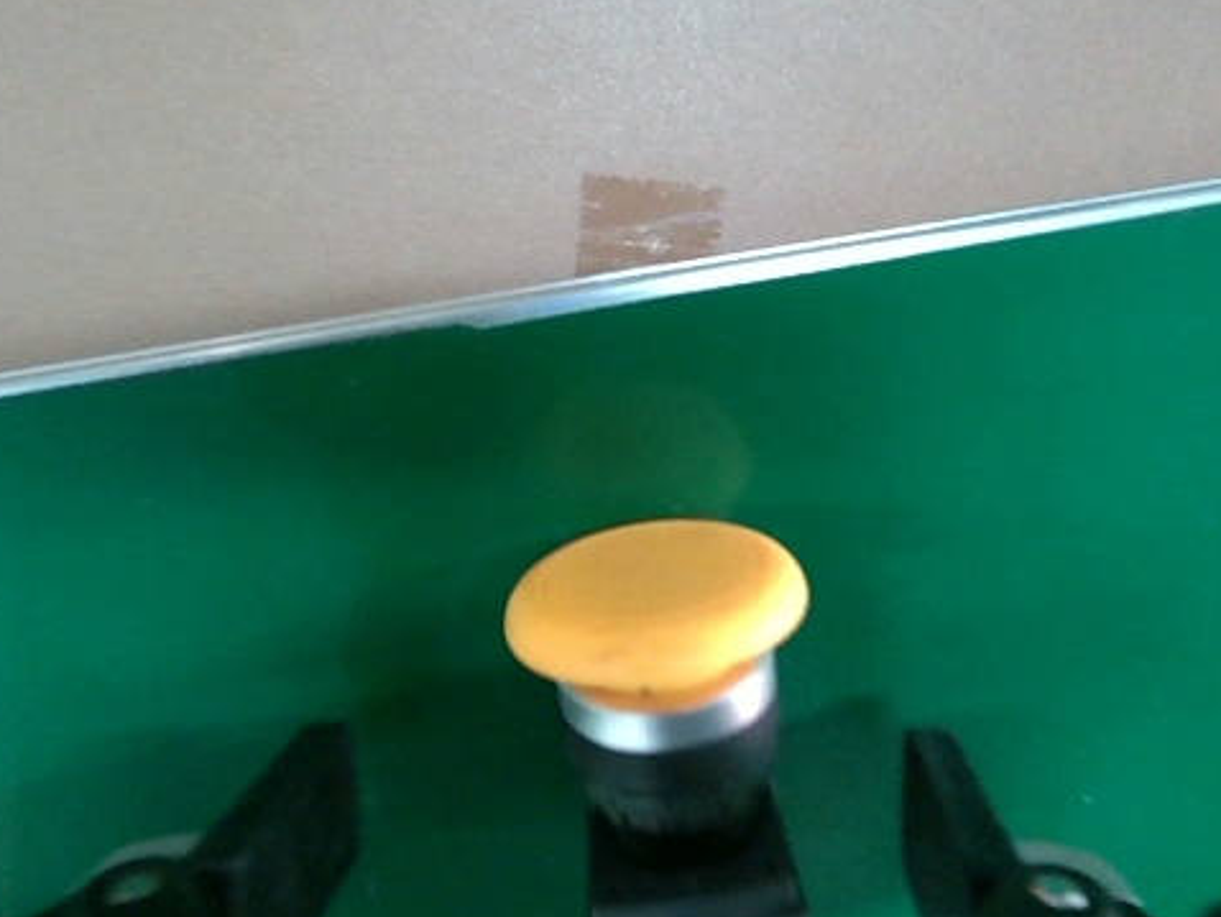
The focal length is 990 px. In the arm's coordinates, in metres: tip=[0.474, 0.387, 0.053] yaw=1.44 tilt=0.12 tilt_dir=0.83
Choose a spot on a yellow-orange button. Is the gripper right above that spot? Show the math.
Yellow-orange button: pixel (642, 614)
Where the gripper would land: (638, 759)
Error right in the picture ≈ 0.000 m
Error up in the picture ≈ 0.039 m
Picture right, in the arm's axes = (cos(yaw), sin(yaw)) = (cos(1.44), sin(1.44)) = (0.130, 0.991)
Picture up, in the arm's axes = (-sin(yaw), cos(yaw)) = (-0.991, 0.130)
Move = error right × picture right + error up × picture up = 0.000 × (0.130, 0.991) + 0.039 × (-0.991, 0.130) = (-0.039, 0.005) m
Target = tip + move = (0.474, 0.387) + (-0.039, 0.005) = (0.435, 0.392) m
Distance to move = √((-0.039)² + 0.005²) = 0.039 m
Lined up (within 0.02 m)? 0.039 ≥ 0.02, so no
